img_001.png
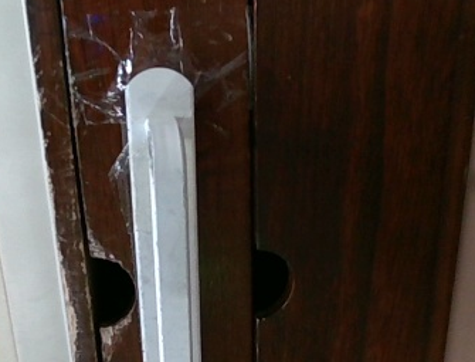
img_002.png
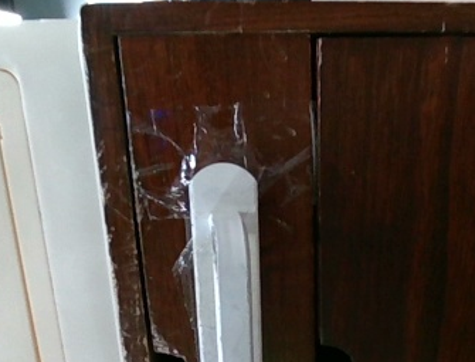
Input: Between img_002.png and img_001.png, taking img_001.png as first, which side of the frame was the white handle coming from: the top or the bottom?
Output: the top
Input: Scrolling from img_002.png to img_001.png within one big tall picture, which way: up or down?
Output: down
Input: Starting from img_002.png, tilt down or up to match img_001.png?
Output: down
